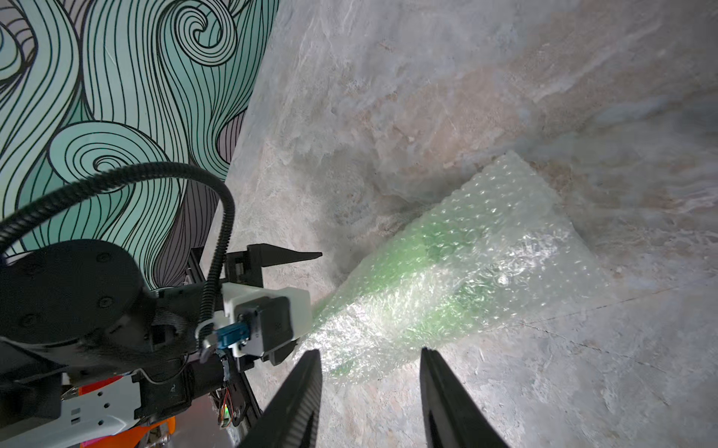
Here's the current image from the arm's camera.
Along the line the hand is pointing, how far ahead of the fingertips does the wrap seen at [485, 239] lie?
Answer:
Roughly 9.7cm
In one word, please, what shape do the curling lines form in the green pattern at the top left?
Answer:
Spiral
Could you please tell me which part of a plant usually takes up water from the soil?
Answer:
The roots
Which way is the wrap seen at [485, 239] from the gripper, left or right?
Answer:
Right
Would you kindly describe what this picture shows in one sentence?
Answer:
A piece of bubble wrap with something green showing through it lies on a marbled surface, with black robotic equipment on the left and a green patterned material in the upper left corner.
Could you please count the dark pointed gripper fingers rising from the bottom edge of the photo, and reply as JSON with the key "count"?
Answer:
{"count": 2}
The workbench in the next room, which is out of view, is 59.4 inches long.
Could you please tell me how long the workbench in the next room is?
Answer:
The workbench in the next room is 59.4 inches long.
